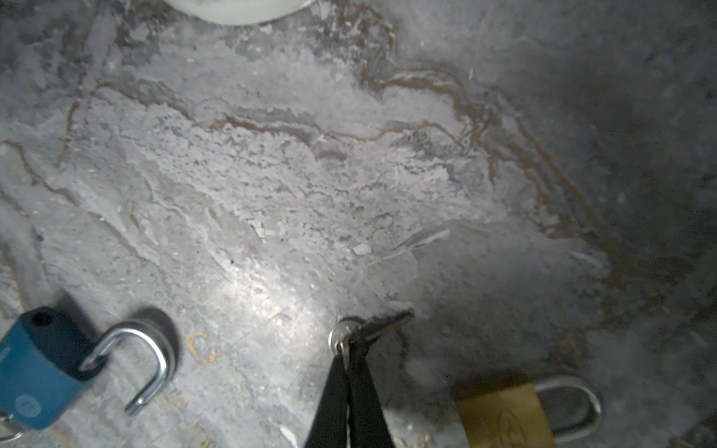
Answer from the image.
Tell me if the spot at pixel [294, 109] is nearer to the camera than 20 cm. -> Yep
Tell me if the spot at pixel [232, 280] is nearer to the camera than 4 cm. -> Nope
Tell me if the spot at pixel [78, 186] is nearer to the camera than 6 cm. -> Nope
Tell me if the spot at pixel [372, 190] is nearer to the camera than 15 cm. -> Yep
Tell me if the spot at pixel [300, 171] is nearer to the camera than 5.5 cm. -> Nope
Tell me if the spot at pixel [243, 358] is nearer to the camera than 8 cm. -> Nope
